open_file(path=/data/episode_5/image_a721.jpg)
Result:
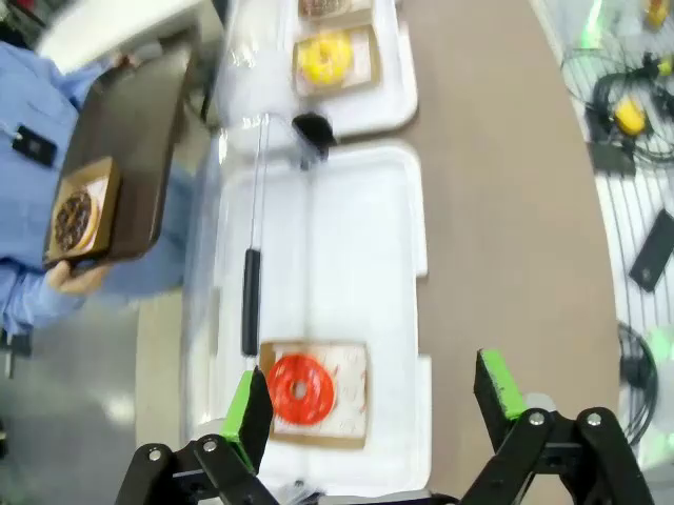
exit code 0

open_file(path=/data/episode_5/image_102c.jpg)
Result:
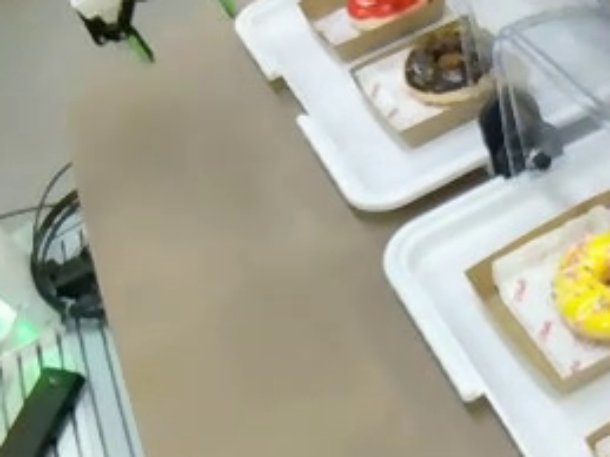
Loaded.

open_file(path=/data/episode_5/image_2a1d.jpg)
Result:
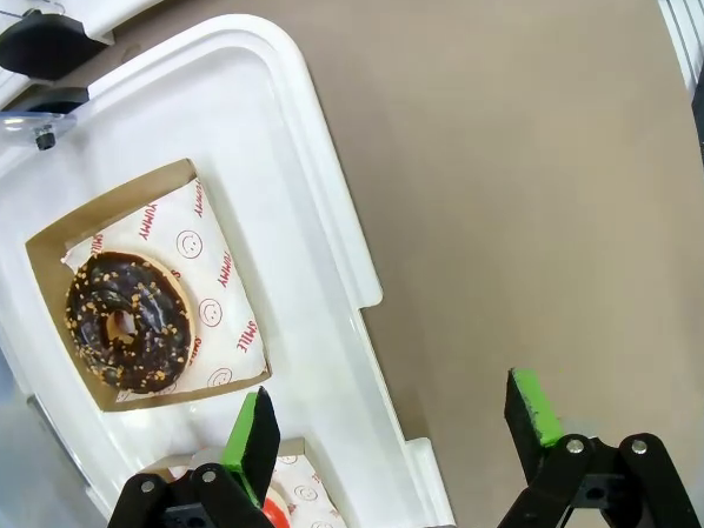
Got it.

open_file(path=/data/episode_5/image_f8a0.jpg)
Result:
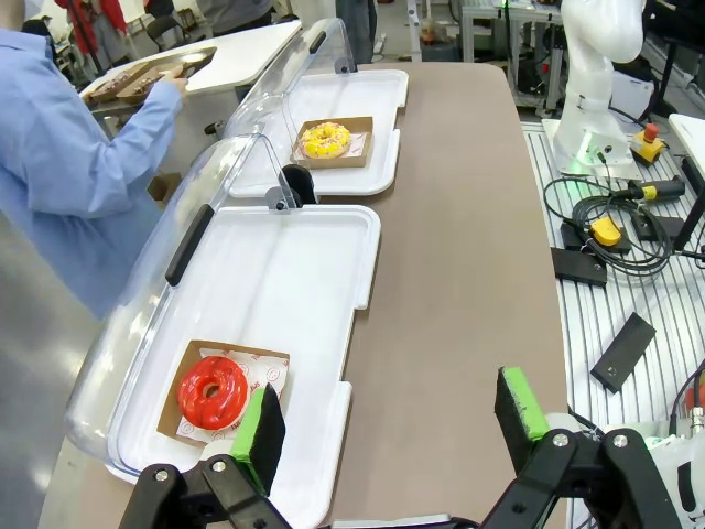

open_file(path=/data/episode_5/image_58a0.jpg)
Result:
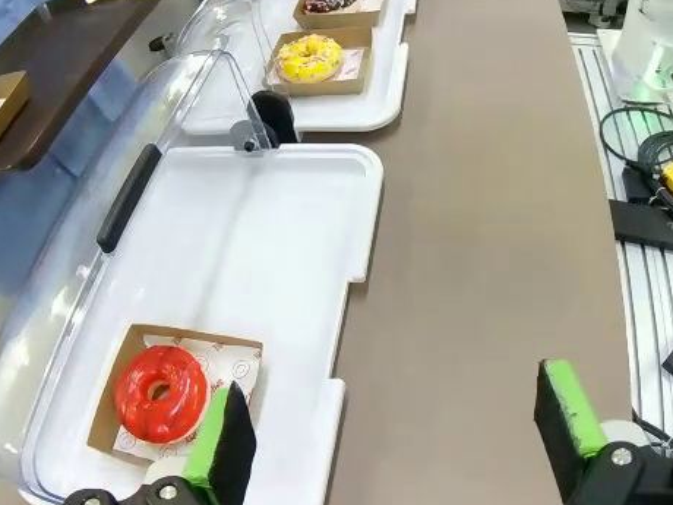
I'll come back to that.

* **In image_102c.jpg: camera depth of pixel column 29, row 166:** 270.7 cm
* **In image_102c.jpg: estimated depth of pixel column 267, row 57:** 96.6 cm
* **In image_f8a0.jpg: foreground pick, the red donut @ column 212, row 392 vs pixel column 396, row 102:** The red donut @ column 212, row 392
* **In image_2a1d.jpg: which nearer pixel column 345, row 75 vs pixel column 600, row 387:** Pixel column 345, row 75
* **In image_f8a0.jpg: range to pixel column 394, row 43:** 316.4 cm
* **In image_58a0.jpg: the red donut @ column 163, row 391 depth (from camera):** 42.7 cm
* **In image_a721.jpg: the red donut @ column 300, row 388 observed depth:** 43.4 cm
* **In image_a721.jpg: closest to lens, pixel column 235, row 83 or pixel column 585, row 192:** Pixel column 585, row 192
